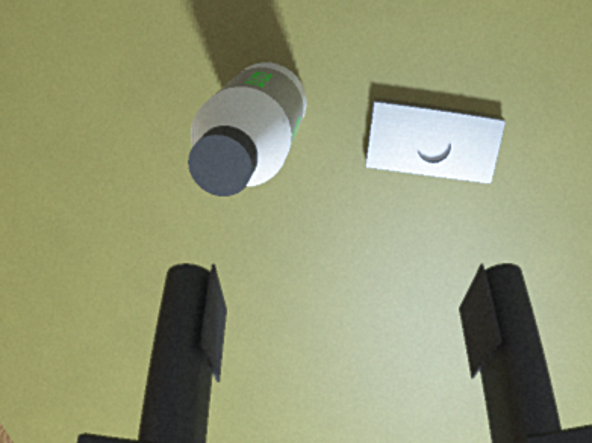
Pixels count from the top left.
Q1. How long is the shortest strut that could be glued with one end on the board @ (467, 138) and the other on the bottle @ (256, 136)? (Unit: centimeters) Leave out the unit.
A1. 4.2

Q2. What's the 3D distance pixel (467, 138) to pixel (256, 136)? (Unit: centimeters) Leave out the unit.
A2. 14.1

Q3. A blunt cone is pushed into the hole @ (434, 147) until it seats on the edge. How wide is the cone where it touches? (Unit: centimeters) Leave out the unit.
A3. 2.2

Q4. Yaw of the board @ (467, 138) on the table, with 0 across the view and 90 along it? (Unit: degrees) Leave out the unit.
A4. 4

